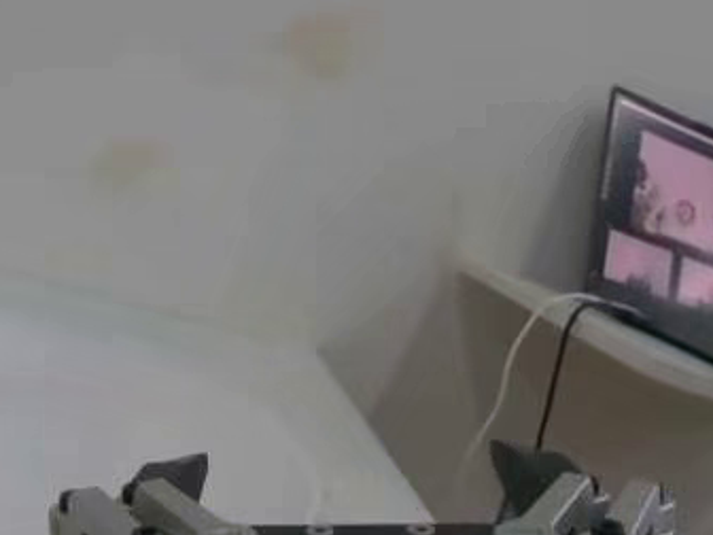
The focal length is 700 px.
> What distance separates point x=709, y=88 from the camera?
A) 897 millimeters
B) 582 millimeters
A) 897 millimeters
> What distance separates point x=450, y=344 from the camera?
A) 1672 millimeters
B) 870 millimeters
B) 870 millimeters
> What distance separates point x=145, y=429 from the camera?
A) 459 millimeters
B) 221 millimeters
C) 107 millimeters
A) 459 millimeters
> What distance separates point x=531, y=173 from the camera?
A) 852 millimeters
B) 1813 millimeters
A) 852 millimeters
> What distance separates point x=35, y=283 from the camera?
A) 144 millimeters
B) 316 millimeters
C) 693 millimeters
C) 693 millimeters
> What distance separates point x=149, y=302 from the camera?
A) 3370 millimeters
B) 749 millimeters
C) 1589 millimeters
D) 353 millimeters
B) 749 millimeters
